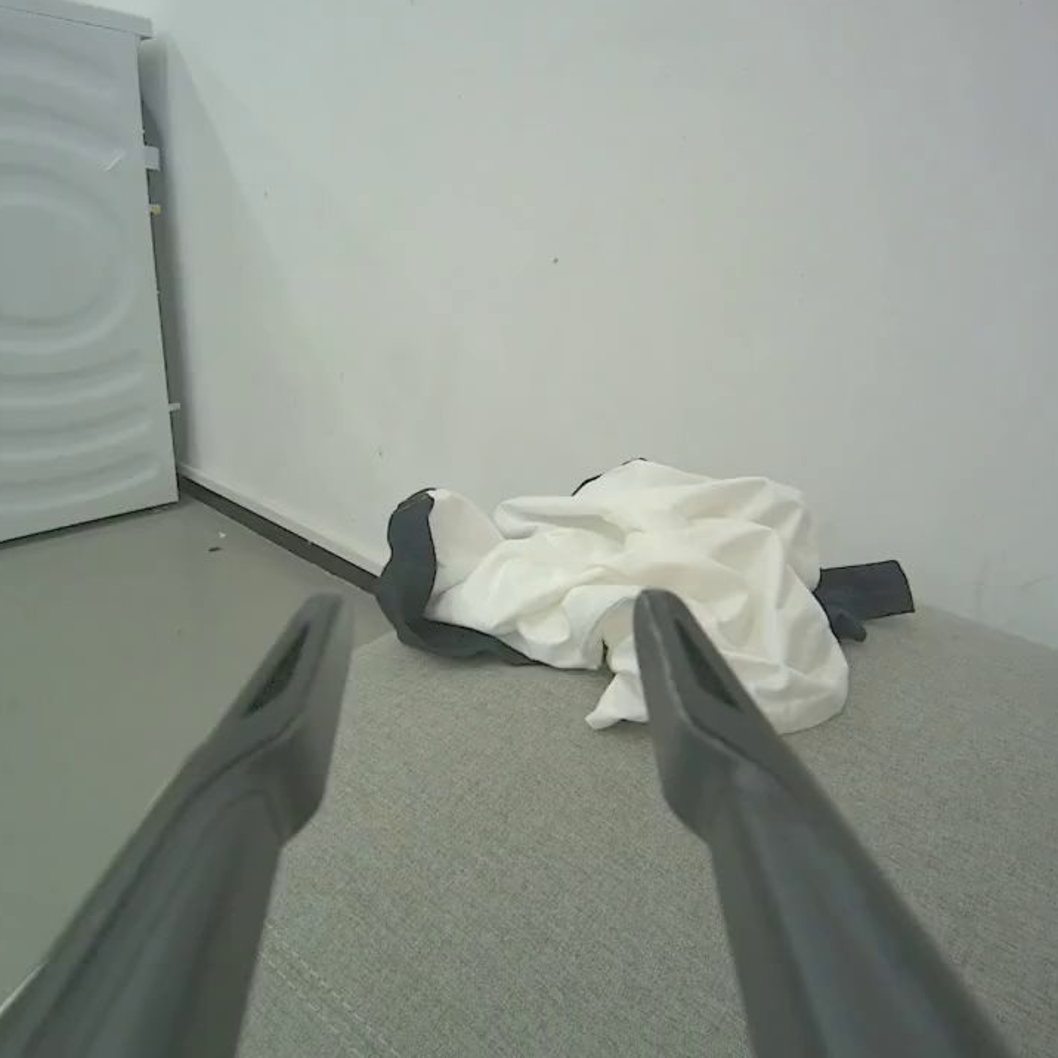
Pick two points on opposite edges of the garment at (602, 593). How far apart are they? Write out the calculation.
Physical size ≈ 34.7 cm
Opposite edges: (377, 590), (909, 598)
Size in pixels = √((909 − 377)² + (598 − 590)²) = 532 px
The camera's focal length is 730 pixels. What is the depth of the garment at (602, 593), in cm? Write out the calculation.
Distance = focal length × physical size ÷ size in pixels = 730 × 34.7 ÷ 532 = 47.6 cm
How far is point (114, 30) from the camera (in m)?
1.14
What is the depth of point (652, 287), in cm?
78.6
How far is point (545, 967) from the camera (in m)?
0.27
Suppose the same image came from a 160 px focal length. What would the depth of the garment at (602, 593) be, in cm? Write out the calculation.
Distance = focal length × physical size ÷ size in pixels = 160 × 34.7 ÷ 532 = 10.4 cm
